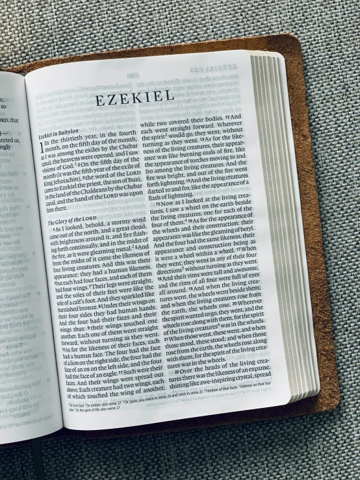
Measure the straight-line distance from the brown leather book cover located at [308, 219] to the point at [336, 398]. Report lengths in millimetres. My estimate is 94mm.
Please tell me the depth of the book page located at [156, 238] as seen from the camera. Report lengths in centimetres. The book page located at [156, 238] sits about 35.8cm away.
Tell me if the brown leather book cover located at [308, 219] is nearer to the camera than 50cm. yes
